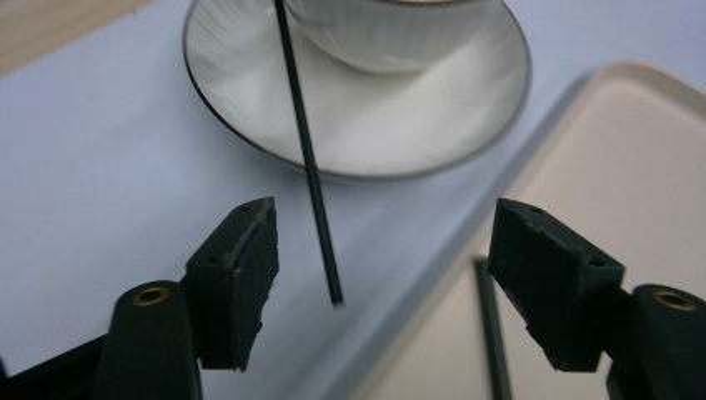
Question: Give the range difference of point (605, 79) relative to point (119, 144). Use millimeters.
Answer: 44 mm behind.

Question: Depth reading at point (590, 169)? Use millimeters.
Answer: The depth is 202 mm.

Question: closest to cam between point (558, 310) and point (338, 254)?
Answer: Point (558, 310), by the look of it.

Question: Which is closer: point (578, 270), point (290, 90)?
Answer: point (578, 270)

